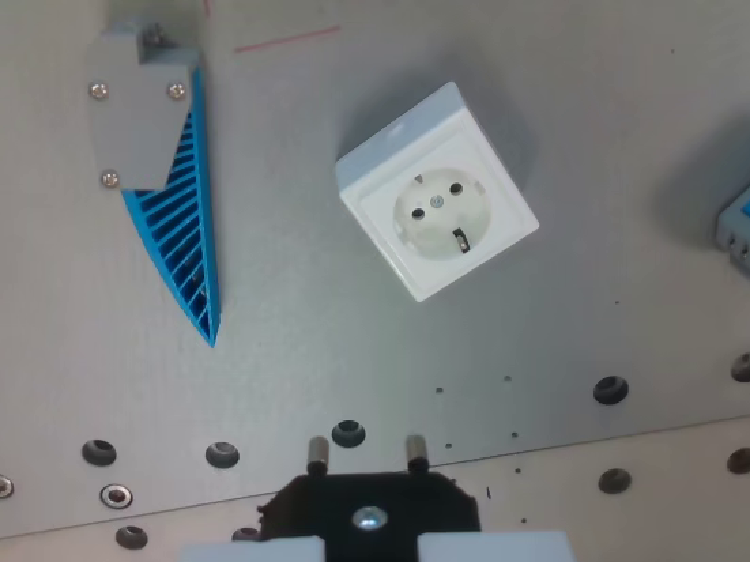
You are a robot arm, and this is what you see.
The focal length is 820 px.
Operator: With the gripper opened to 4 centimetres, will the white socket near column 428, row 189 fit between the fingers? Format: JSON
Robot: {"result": false}
